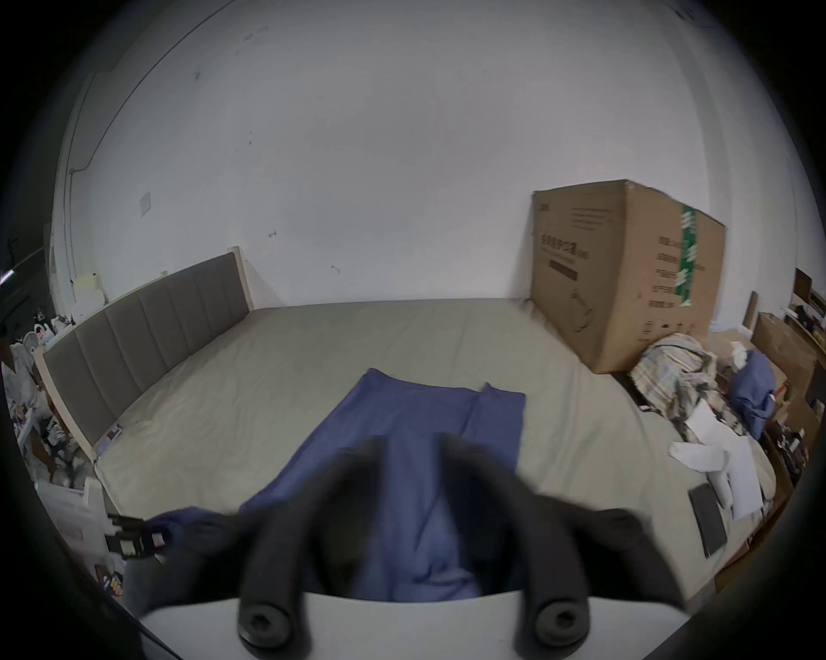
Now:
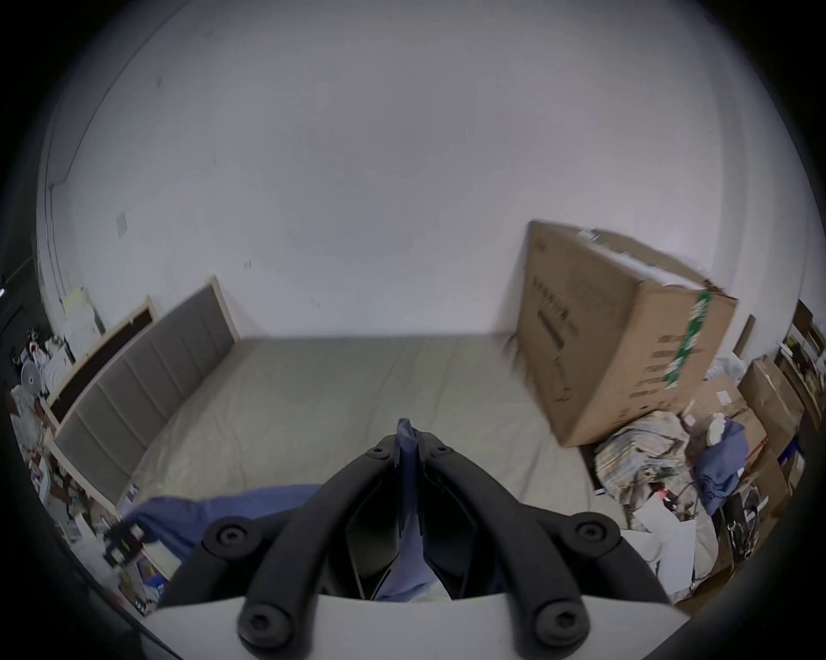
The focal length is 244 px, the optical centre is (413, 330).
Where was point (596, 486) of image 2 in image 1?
[640, 402]
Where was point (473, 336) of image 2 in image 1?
[488, 299]
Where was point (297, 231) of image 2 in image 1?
[324, 199]
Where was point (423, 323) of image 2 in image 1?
[439, 287]
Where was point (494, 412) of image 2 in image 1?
[518, 346]
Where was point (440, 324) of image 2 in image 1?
[456, 288]
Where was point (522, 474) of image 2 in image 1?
[559, 391]
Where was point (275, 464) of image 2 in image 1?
[283, 392]
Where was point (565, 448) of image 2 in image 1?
[597, 374]
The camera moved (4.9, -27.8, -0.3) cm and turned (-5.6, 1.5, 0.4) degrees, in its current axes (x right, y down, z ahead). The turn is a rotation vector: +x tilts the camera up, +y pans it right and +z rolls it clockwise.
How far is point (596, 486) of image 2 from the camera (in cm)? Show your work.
Match in image 1: (640, 402)
Lens distortion: too large to triangulate
Depth ≈ 43.4 cm
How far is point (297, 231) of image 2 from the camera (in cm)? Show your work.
Match in image 1: (324, 199)
Lens distortion: too large to triangulate
Depth ≈ 91.4 cm
